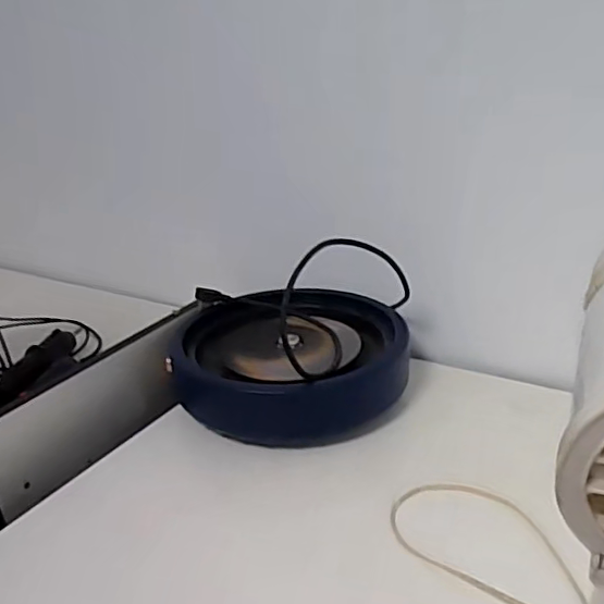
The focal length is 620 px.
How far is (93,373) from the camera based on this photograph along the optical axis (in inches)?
29.32

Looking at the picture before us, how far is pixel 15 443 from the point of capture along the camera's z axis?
659 mm

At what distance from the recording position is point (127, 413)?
816 mm

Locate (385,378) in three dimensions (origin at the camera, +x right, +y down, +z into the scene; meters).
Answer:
(0.099, 0.095, 0.734)

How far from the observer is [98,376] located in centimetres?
75.4

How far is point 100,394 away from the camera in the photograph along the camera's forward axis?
764 millimetres

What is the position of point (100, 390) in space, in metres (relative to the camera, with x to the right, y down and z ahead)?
(-0.253, 0.114, 0.762)

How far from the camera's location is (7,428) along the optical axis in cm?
64.6

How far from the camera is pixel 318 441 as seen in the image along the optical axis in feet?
2.305

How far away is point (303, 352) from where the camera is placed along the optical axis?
2.555 feet

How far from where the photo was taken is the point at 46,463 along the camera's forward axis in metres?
0.705

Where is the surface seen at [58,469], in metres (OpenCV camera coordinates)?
(-0.296, 0.206, 0.725)

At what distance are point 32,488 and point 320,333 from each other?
39.9 cm
